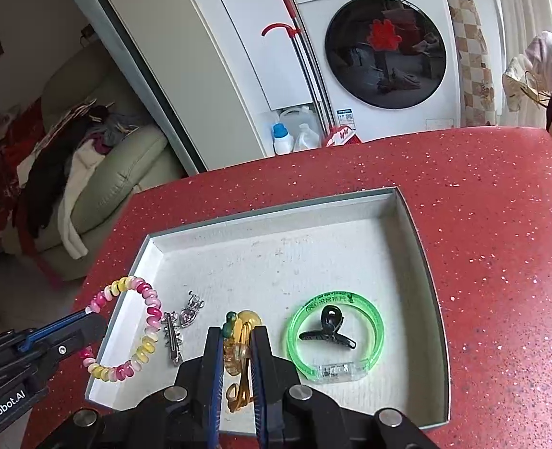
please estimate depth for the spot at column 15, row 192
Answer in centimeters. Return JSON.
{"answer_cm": 123.1}

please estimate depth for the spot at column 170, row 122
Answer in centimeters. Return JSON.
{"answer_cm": 103.3}

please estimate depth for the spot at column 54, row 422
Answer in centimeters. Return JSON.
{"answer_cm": 21.0}

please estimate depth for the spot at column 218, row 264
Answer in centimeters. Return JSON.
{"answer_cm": 30.9}

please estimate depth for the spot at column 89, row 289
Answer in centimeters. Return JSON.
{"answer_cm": 36.1}

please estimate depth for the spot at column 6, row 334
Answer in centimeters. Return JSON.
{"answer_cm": 12.9}

